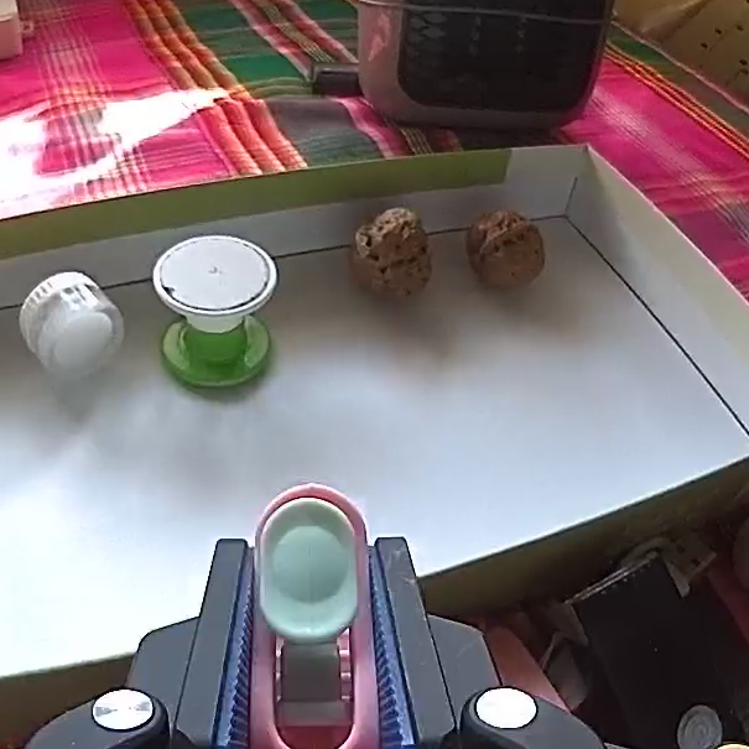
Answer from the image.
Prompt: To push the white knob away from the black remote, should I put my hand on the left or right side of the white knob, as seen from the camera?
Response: right

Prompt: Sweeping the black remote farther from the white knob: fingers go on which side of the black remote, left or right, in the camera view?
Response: left

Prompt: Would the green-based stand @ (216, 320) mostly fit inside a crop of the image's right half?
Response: no

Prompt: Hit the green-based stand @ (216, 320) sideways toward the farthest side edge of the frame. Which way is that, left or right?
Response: right

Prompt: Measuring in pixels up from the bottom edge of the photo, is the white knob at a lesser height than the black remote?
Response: no

